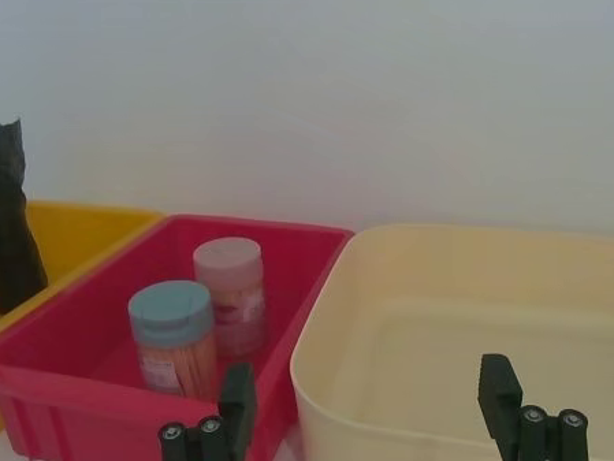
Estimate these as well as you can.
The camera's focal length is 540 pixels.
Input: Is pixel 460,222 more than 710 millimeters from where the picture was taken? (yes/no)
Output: no
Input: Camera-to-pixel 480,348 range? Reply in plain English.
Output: Estimated at 418 millimeters.
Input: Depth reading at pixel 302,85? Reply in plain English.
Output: 514 millimeters or so.
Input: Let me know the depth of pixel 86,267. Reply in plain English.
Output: 419 millimeters or so.
